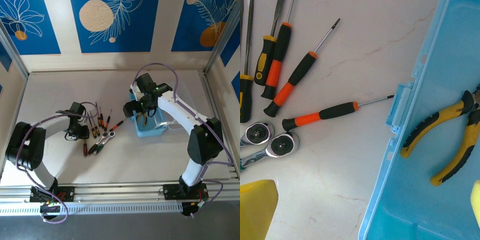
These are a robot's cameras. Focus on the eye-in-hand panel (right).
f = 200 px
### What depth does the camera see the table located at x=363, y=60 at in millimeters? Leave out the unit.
228

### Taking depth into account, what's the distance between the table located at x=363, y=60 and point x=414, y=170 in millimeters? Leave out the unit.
139

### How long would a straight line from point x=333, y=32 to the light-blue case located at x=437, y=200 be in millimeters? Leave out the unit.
228

